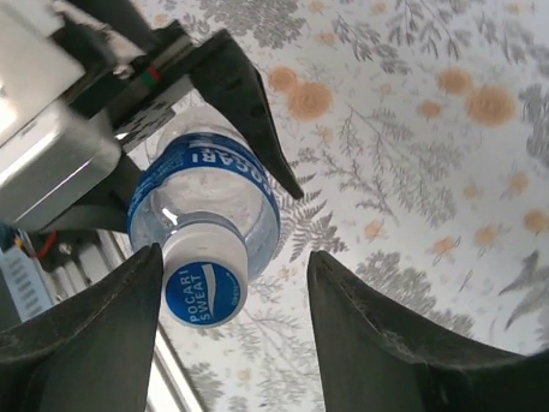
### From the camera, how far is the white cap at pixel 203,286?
Roughly 15 centimeters.

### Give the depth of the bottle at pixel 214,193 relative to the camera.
Roughly 18 centimeters.

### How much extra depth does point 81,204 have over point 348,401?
Roughly 11 centimeters.

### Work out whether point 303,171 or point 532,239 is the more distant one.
Point 303,171.

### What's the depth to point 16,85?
Roughly 11 centimeters.

